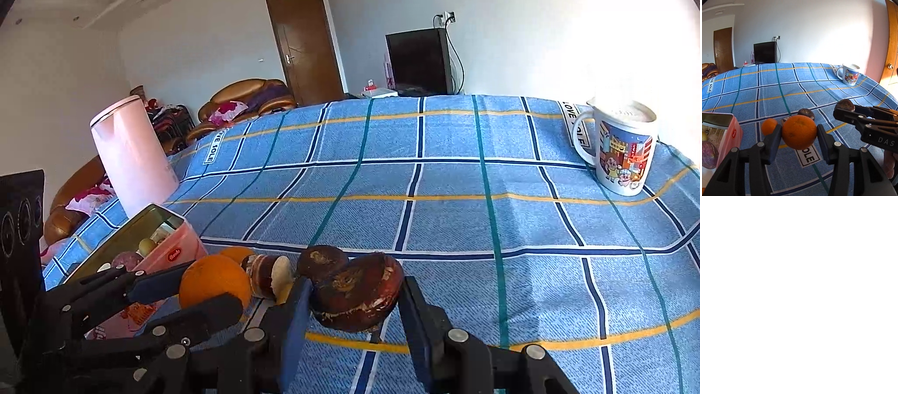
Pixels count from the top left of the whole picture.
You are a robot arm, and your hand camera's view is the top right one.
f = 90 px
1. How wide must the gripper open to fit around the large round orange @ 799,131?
4.2 centimetres
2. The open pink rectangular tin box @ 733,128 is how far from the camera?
12.3 centimetres
